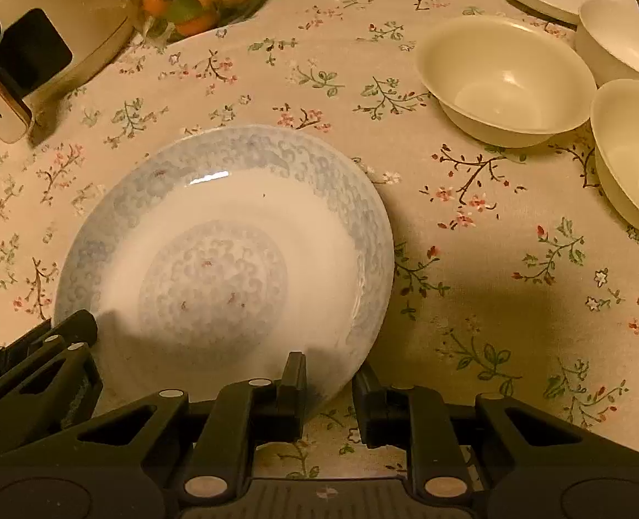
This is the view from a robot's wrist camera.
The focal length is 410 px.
Checking the spot at <499, 420> against the spot at <321, 337>, the one with less depth is the spot at <499, 420>.
The spot at <53, 359> and the spot at <99, 261> sit about 0.089 metres from each other.
In this image, the depth of the spot at <180, 78> is roughly 0.298 metres.
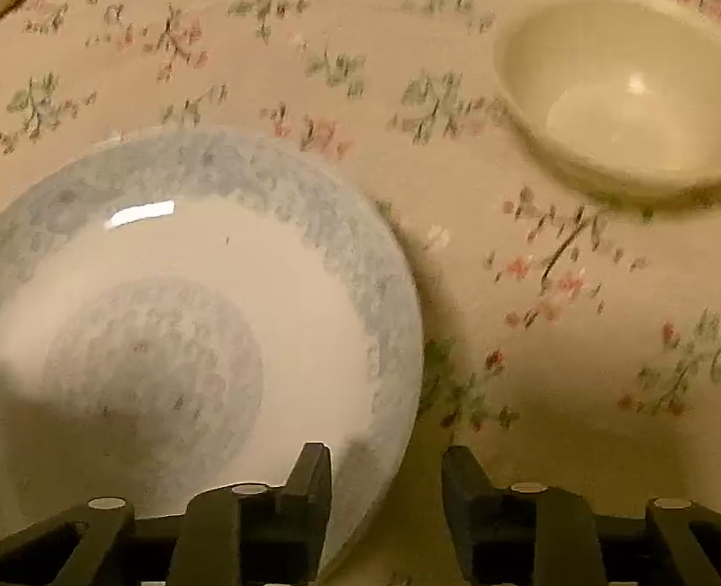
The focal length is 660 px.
Checking the spot at <230, 175> against the spot at <371, 123>, the one with less depth is the spot at <230, 175>.
The spot at <177, 173> and the spot at <630, 131> sit about 0.189 metres from each other.
In this image, the depth of the spot at <341, 17> is roughly 0.308 metres.
